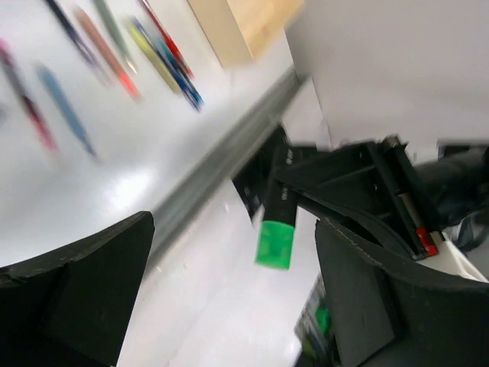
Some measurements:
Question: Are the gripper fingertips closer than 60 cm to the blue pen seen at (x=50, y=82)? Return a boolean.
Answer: True

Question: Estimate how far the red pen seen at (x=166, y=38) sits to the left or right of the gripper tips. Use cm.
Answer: left: 11

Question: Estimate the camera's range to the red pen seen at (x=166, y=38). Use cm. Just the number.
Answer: 43

